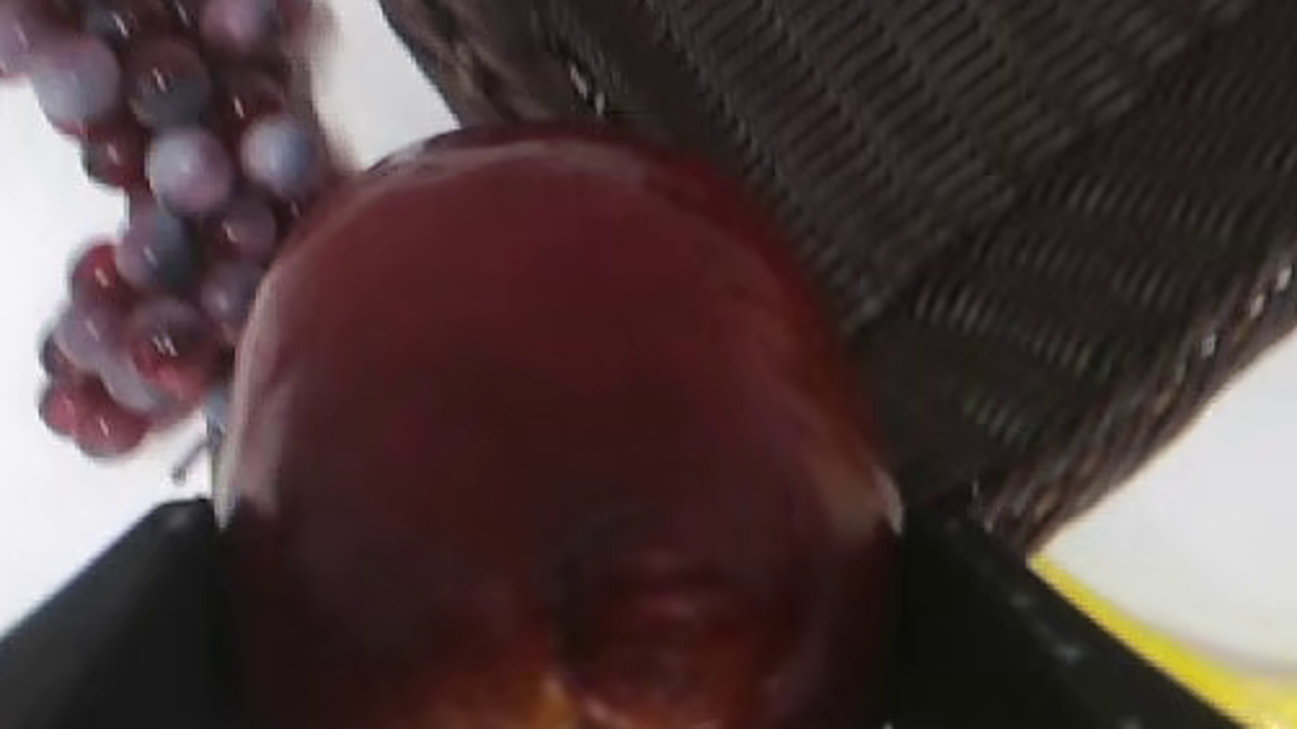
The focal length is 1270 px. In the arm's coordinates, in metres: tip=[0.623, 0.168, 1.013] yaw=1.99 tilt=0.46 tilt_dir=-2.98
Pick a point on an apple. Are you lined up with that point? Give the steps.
Apple: pixel (556, 533)
Where the gripper would land: (553, 592)
Gap right in the picture ≈ -0.004 m
Gap up in the picture ≈ 0.009 m
Picture right, in the arm's axes = (cos(yaw), sin(yaw)) = (cos(1.99), sin(1.99)) = (-0.407, 0.913)
Picture up, in the arm's axes = (-sin(yaw), cos(yaw)) = (-0.913, -0.407)
Move = gap right · picture right + gap up · picture up = -0.004 · (-0.407, 0.913) + 0.009 · (-0.913, -0.407) = (-0.007, -0.007) m
New position = tip + move = (0.623, 0.168) + (-0.007, -0.007) = (0.616, 0.161) m
Length of the move = √((-0.007)² + (-0.007)²) = 0.010 m
Lined up (within 0.02 m)? 0.010 < 0.02, so yes
